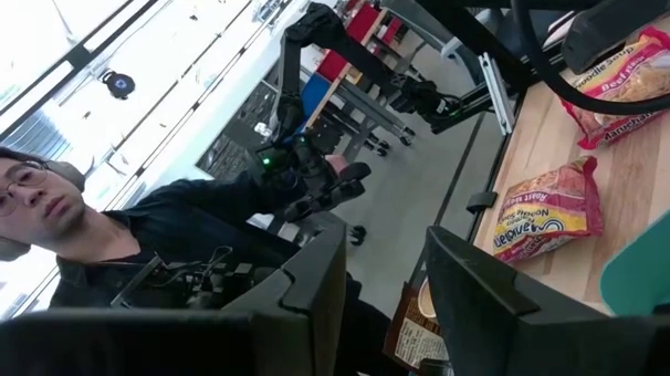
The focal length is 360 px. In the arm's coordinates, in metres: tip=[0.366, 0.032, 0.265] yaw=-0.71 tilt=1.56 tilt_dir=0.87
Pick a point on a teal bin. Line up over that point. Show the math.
Teal bin: pixel (655, 274)
Where the gripper would land: below the picture
Error right in the picture ≈ 0.052 m
Error up in the picture ≈ 0.136 m
Picture right, in the arm's axes = (cos(yaw), sin(yaw)) = (cos(-0.71), sin(-0.71)) = (0.758, -0.652)
Picture up, in the arm's axes = (-sin(yaw), cos(yaw)) = (0.652, 0.758)
Move = error right × picture right + error up × picture up = 0.052 × (0.758, -0.652) + 0.136 × (0.652, 0.758) = (0.128, 0.069) m
Goal = tip + move = (0.366, 0.032) + (0.128, 0.069) = (0.494, 0.101) m
Length of the move = √(0.128² + 0.069²) = 0.145 m
Lined up before moving (within 0.02 m)? 0.145 ≥ 0.02, so no
